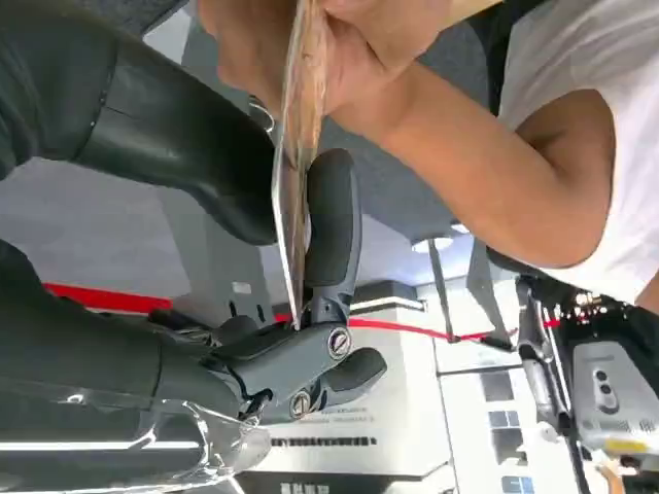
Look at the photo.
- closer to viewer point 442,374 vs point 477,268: Point 477,268.
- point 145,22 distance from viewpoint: 1.31 metres.
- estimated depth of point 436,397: 5.00 metres.
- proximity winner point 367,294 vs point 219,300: Point 219,300.
